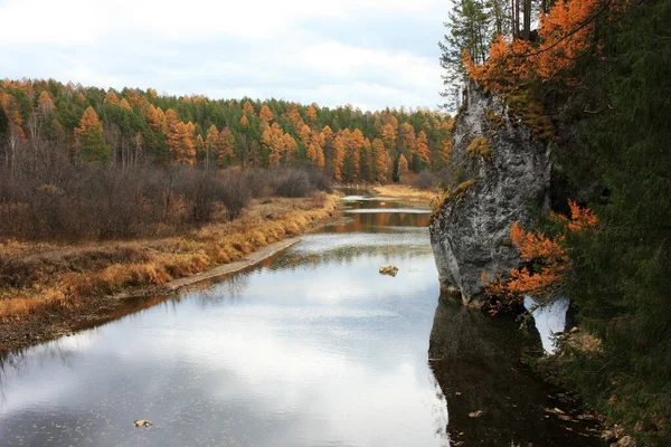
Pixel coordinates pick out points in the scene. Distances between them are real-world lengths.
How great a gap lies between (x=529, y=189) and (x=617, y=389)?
9907 mm

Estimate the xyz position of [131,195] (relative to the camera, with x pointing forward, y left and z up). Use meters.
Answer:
(33.28, 13.38, 1.87)

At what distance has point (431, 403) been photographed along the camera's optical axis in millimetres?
12680

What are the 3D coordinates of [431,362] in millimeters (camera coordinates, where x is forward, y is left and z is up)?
(15375, -2896, -4217)

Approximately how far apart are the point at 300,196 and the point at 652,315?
6035 cm

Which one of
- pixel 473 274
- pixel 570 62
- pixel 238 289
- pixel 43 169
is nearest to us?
pixel 570 62

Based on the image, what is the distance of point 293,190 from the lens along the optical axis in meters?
66.2

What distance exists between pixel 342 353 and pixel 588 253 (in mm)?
9532

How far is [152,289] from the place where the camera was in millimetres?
23562

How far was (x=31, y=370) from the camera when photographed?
47.7 ft

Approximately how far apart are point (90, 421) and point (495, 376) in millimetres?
10379

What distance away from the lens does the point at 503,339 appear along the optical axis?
677 inches

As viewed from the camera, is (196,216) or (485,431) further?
(196,216)

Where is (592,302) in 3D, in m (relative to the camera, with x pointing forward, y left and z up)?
(10.12, -5.12, -1.57)

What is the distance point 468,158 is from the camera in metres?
20.1

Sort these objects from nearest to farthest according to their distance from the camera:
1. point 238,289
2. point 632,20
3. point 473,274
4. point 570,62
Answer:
point 632,20
point 570,62
point 473,274
point 238,289

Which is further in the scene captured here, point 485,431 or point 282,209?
point 282,209

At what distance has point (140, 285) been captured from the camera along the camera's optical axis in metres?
23.9

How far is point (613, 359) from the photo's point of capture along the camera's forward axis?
899 cm

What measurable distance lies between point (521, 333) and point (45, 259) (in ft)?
64.0

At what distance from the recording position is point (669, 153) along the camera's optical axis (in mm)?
7074

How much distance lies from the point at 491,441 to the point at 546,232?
5687mm

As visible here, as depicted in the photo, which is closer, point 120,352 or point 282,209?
point 120,352
